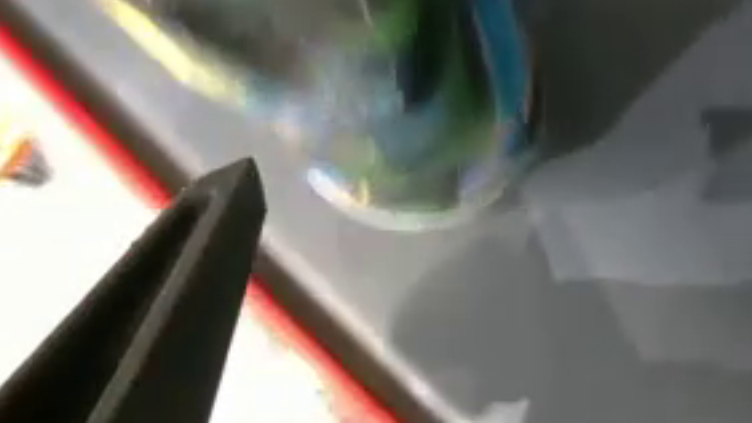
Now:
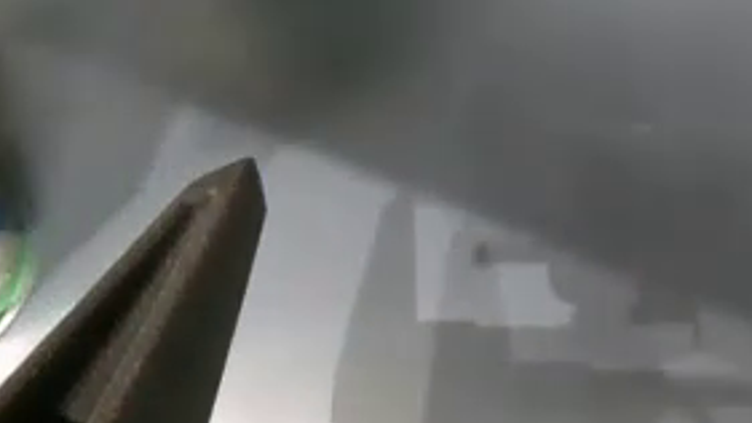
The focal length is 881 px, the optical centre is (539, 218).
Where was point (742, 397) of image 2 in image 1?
out of view
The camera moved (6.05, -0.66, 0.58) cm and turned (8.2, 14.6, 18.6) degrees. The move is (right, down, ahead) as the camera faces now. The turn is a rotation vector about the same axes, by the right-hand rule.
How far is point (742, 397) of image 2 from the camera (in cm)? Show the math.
Match in image 1: out of view, so can't triangulate
Depth ~ 25.5 cm
